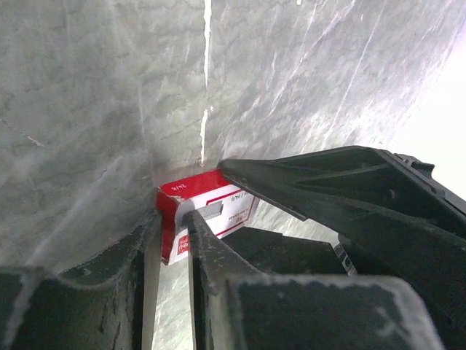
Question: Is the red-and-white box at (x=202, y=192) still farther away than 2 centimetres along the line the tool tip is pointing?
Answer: nope

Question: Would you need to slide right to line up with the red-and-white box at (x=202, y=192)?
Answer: yep

